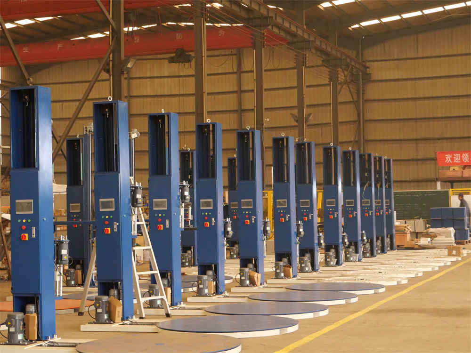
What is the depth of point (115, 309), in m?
11.370
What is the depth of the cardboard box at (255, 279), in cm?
1633.0
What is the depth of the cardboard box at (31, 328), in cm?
1002.1
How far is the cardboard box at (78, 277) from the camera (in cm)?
1689.6
